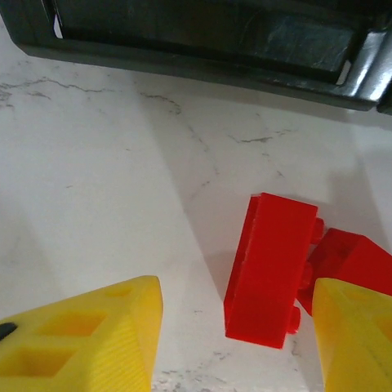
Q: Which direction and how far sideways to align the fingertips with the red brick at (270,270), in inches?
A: right by 0.4
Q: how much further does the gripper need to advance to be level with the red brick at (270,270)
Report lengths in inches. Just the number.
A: 0.4
